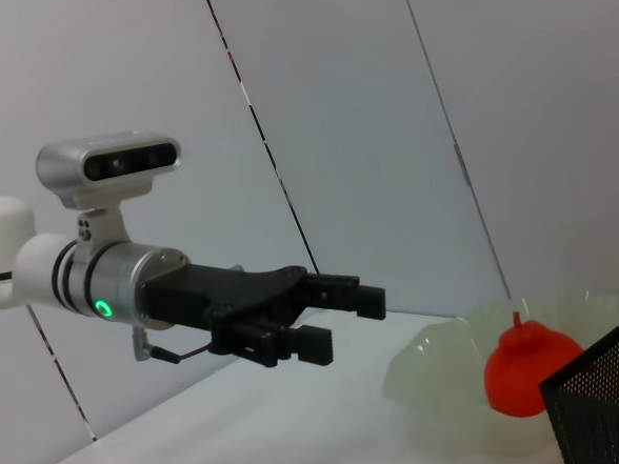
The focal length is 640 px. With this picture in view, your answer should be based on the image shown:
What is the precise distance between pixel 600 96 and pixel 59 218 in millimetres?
681

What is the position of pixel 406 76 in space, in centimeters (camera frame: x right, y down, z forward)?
(10.6, -16.9, 69.3)

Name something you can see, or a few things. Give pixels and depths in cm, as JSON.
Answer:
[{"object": "orange", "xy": [524, 369], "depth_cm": 49.6}]

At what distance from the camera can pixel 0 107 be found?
2.760 feet

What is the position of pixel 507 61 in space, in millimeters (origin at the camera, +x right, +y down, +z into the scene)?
(180, -155, 579)

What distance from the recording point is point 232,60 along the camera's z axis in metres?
0.991

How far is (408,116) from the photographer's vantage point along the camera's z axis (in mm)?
716

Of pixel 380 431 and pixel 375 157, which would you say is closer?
pixel 380 431

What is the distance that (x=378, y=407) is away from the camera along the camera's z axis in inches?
25.40

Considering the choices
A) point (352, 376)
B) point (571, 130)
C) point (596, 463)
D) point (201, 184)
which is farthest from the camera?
point (201, 184)

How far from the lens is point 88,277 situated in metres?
0.442

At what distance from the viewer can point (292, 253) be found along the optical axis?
1.037m

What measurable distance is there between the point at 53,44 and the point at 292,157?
1.173 feet

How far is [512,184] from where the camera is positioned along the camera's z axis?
2.083ft

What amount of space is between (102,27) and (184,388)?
0.528 meters

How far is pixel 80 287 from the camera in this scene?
444 mm

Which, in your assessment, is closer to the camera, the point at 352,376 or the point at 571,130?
the point at 571,130

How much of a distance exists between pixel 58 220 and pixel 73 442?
302 millimetres
